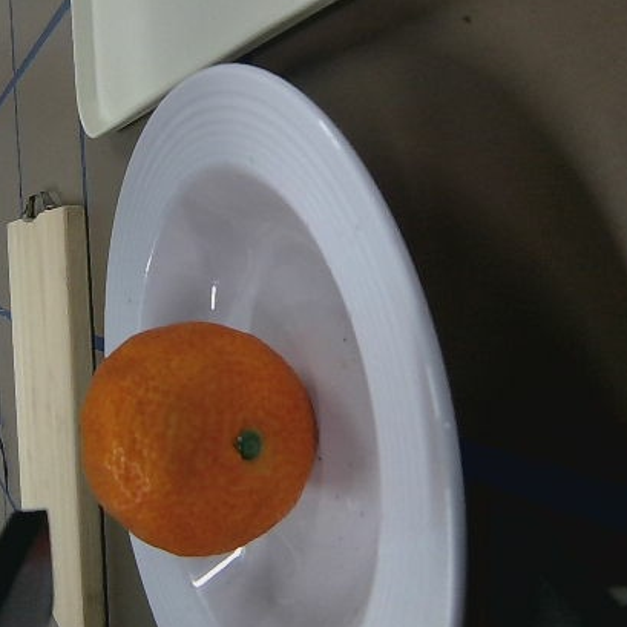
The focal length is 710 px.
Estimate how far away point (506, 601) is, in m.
0.135
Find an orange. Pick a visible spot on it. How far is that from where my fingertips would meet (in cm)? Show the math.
Where the fingertips would meet: pixel (265, 526), depth ≈ 16.0 cm
Orange: pixel (196, 419), depth ≈ 19.4 cm
Ahead = object depth − fingertip depth = 19.4 − 16.0 = 3.4 cm
Right of the fingertips ≈ -1.6 cm
Down from the fingertips ≈ -1.7 cm
Total distance = √(ahead² + right² + down²) = √(3.4² + (-1.6)² + (-1.7)²) = 4.1 cm
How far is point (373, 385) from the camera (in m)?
0.153
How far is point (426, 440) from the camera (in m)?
0.136
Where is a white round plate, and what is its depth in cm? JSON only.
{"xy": [255, 226], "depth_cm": 23.6}
